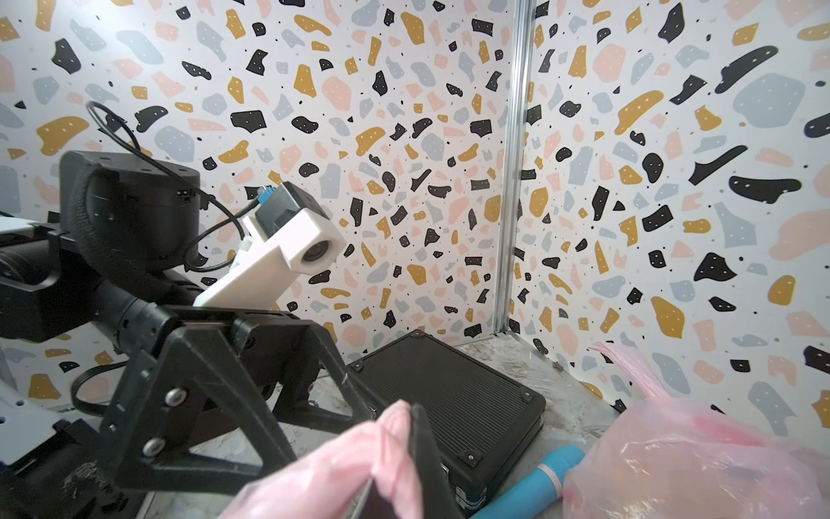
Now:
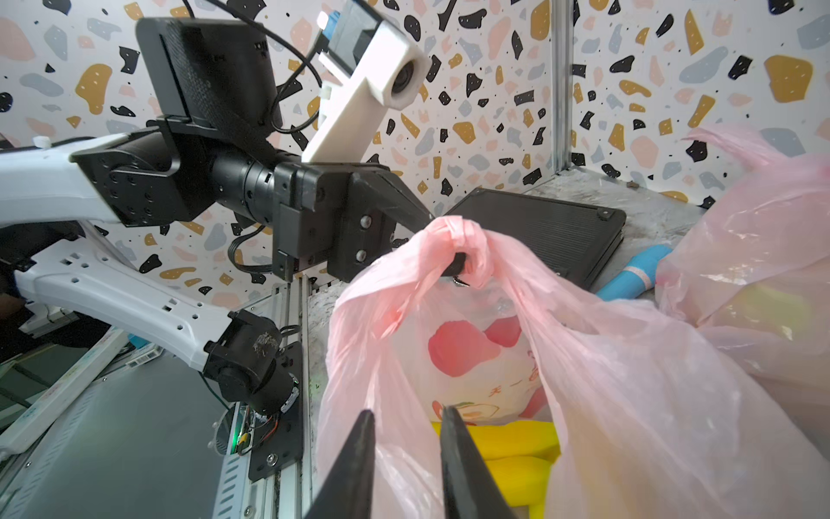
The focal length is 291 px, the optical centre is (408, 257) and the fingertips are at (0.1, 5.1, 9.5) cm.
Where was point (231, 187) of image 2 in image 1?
[111, 311]
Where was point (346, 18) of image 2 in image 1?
[277, 196]
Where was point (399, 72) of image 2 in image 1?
[310, 248]
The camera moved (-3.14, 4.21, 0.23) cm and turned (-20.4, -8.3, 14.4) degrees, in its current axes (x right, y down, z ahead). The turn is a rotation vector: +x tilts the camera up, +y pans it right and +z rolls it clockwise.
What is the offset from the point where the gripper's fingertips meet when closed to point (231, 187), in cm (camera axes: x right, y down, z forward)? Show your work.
Match in image 1: (111, 311)
Lens distortion: small, but non-square pixels can throw off triangulation
Depth ≈ 21.2 cm
Right of the camera ≈ -12.9 cm
Down from the camera ≈ -4.8 cm
Offset = (right, down, depth) - fingertips = (-12.9, -4.8, 21.2) - (0.1, 5.1, 9.5) = (-13.0, -9.9, 11.7) cm
Between the fingers? no
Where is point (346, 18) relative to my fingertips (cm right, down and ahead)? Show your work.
Match in image 1: (277, 196)
Lens distortion: small, but non-square pixels can throw off triangulation
Depth ≈ 15.3 cm
Right of the camera ≈ -3.3 cm
Down from the camera ≈ -11.8 cm
Offset = (right, down, depth) - fingertips = (-3.3, -11.8, 15.3) - (0.1, 5.1, 9.5) = (-3.4, -16.9, 5.8) cm
Between the fingers? no
